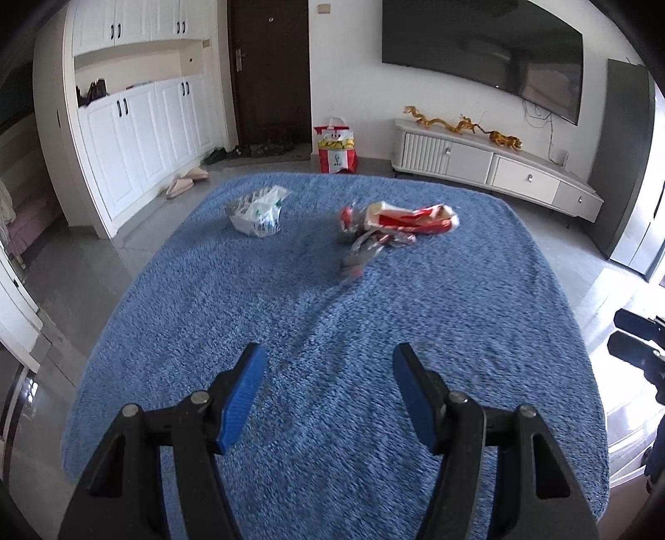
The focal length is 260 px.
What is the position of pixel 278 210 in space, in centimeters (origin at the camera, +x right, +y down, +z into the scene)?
(-6.6, -9.1, 32.3)

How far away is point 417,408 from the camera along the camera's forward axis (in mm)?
81

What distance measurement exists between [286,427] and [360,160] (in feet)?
6.087

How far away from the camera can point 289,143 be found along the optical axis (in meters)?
2.132

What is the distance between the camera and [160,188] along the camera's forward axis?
164.8 centimetres

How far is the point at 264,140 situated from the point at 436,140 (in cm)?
176.4

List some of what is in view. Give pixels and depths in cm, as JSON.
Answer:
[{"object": "dark brown entry door", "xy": [270, 70], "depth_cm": 177.9}, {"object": "low white TV console", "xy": [490, 164], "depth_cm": 124.2}]

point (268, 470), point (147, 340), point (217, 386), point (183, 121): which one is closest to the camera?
point (217, 386)

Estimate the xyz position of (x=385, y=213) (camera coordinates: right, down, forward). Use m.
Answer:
(0.068, -0.080, 0.295)

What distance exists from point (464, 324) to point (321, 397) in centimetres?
15.5

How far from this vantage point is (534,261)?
0.291m

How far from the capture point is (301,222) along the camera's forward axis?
35.3 centimetres

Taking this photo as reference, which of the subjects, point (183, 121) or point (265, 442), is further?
point (183, 121)

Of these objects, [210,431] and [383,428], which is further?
[383,428]

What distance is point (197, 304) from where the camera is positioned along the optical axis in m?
0.250

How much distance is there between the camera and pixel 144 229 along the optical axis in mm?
1307

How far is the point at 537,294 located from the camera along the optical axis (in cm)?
24.8

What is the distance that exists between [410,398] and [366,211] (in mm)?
253
